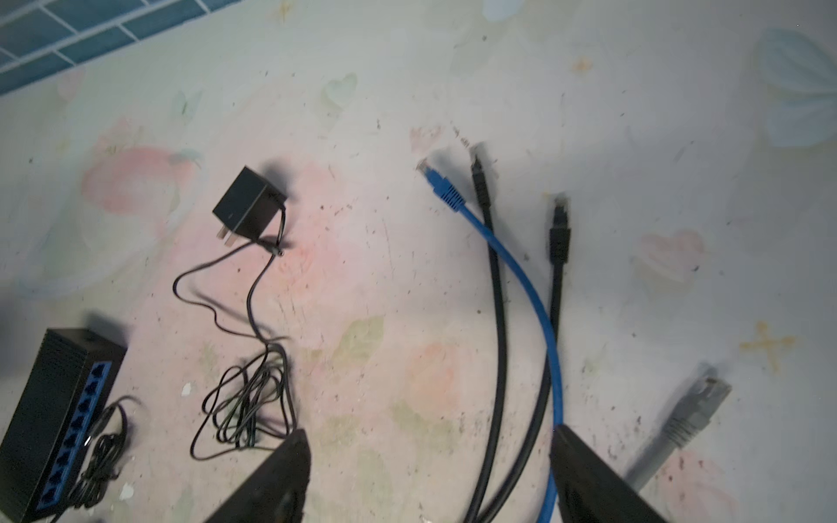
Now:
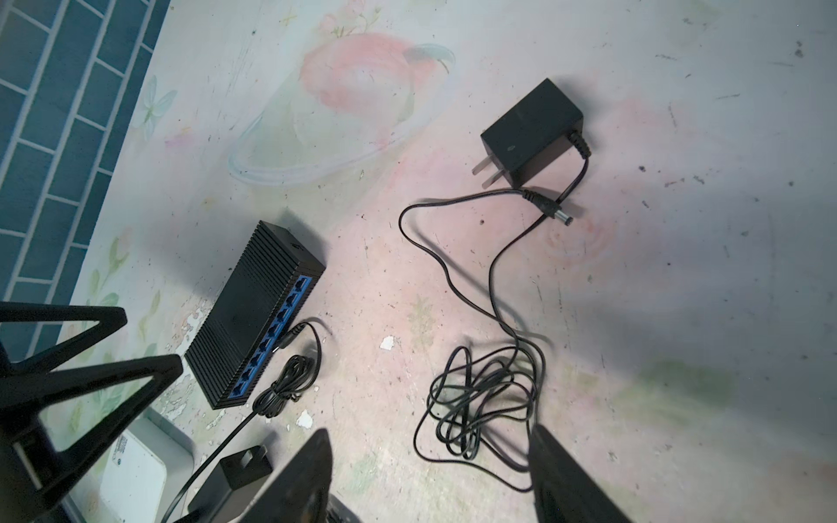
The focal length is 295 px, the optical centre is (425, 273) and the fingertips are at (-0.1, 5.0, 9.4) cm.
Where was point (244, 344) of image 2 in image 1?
[44, 447]
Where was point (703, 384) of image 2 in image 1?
[371, 327]
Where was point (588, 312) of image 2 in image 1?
[309, 308]
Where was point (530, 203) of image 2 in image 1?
[262, 248]
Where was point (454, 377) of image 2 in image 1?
[226, 389]
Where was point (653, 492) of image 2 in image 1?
[360, 408]
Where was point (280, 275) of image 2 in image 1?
[72, 370]
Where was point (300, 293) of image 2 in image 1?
[102, 379]
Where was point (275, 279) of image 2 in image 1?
[68, 375]
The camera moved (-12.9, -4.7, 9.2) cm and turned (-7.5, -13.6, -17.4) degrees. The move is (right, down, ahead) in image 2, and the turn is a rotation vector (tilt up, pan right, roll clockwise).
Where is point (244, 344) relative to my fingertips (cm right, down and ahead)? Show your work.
Match in image 1: (44, 447)
Lens distortion: small
Without the rotation = (44, 447) rotated by (7.5, 13.6, 17.4) degrees = (179, 287)
Shift in x = 179 - 244 = -65 px
Pixels from centre = 179 - 425 = -246 px
Depth = (focal length * move right - pixels from centre * move ahead) / shift = (295 * (-12.9) - (-246) * 9.2) / (-65) = (-3805.5 - (-2263.2)) / (-65) = -1542.3 / (-65) = 23.7 cm
Right of the camera ≈ -14.6 cm
Down from the camera ≈ 5.3 cm
From the fingertips = (right, down, depth) - fingertips = (-14.6, 5.3, 23.7) - (-0.1, 5.0, 9.4) = (-14.5, 0.3, 14.3) cm
Is that point where the fingertips would close? no
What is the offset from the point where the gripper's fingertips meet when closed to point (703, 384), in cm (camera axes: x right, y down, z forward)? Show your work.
Match in image 1: (371, 327)
Lens distortion: small
Without the rotation = (371, 327) rotated by (7.5, 13.6, 17.4) degrees = (433, 280)
Shift in x = 433 - 703 = -270 px
Pixels from centre = 433 - 425 = 8 px
Depth = (focal length * move right - pixels from centre * move ahead) / shift = (295 * (-12.9) - 8 * 9.2) / (-270) = (-3805.5 - 73.6) / (-270) = -3879.1 / (-270) = 14.4 cm
Right of the camera ≈ 13.6 cm
Down from the camera ≈ 5.0 cm
From the fingertips = (right, down, depth) - fingertips = (13.6, 5.0, 14.4) - (-0.1, 5.0, 9.4) = (13.7, 0.0, 5.0) cm
Is that point where the fingertips would close? no
